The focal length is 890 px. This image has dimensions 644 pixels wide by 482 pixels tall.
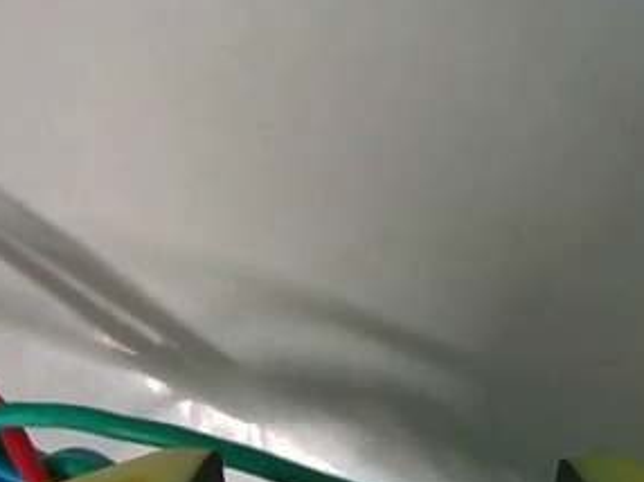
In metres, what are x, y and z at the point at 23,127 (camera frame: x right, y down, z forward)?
(-0.047, -0.018, 0.141)

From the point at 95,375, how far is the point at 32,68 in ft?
0.16

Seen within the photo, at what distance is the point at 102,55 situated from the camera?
13.4cm

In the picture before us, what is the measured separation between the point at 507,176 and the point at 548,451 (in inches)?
1.43

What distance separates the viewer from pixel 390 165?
0.12 metres

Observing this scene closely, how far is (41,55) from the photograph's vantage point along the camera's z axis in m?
0.14

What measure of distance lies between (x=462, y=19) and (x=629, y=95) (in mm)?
23

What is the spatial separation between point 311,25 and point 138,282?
0.05 metres

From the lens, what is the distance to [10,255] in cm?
14.4

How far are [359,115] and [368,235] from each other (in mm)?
16

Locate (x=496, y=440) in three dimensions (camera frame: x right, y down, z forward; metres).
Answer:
(0.023, 0.026, 0.118)

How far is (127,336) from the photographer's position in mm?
138

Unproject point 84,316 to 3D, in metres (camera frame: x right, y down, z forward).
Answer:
(-0.036, 0.011, 0.141)

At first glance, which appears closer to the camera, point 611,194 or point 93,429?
point 611,194

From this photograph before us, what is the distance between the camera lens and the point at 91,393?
0.14m

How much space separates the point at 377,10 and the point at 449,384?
51mm

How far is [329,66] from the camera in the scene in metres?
0.12

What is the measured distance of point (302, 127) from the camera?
123mm

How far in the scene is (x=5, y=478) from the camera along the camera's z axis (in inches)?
5.06

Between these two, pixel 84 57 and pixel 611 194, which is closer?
pixel 611 194
